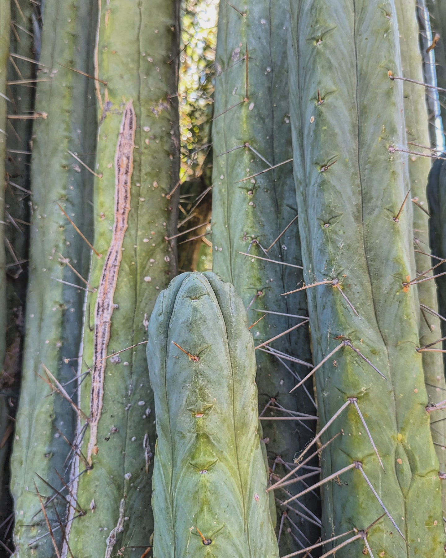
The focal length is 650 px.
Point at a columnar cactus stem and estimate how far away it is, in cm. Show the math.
Pixel: (124, 273)
Edge pixels: (108, 555), (147, 0)
Size in pixels = sqrt((147 - 108)^2 + (555 - 0)^2) = 556 px
Actual size ≈ 50.1 cm
Distance = focal length * actual size / size in pixels = 650 * 50.1 / 556 = 58.6 cm
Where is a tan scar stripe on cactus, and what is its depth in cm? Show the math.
Pixel: (112, 267)
Edge pixels: (89, 460), (131, 103)
Size in pixels = sqrt((131 - 89)^2 + (460 - 103)^2) = 359 px
Actual size ≈ 31.9 cm
Distance = focal length * actual size / size in pixels = 650 * 31.9 / 359 = 57.8 cm
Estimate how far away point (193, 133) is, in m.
0.786
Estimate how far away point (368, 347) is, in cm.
47.3
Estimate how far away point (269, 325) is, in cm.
55.8
